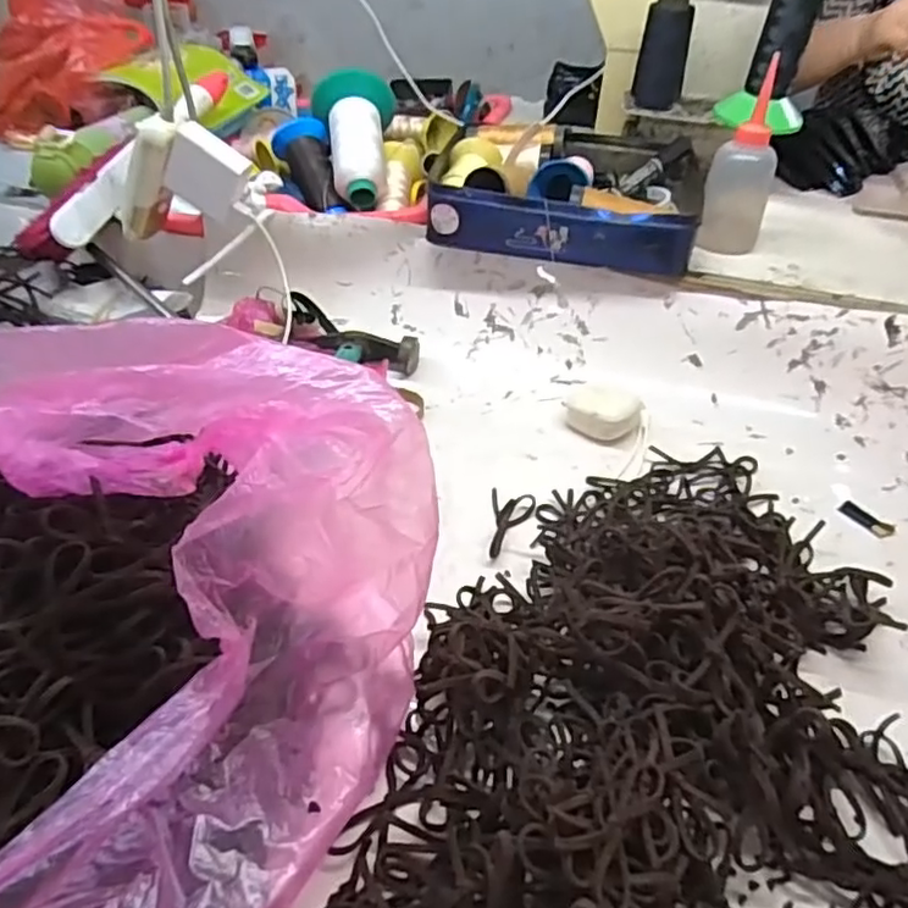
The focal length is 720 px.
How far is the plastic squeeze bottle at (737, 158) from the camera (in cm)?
68.5
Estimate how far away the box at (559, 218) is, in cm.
74.6
